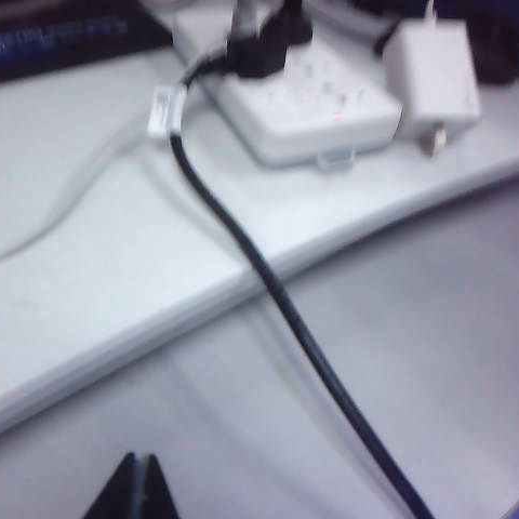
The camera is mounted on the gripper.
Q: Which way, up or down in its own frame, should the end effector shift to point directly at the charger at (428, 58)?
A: Up.
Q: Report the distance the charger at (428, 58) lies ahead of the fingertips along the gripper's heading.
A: 26.4 cm.
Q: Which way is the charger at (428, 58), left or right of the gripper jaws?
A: Right.
